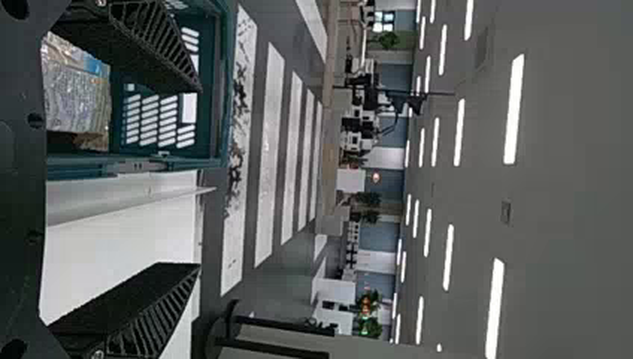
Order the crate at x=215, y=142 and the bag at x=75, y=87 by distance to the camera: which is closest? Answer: The bag
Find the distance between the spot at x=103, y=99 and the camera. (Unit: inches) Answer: Approx. 14.4 in
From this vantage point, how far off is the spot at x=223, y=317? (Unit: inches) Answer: Approx. 102.8 in
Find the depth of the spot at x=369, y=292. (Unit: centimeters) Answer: Approx. 1070.9 cm
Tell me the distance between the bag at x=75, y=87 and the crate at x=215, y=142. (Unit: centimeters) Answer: Approx. 15.1 cm
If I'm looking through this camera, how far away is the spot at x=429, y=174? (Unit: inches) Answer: Approx. 351.6 in
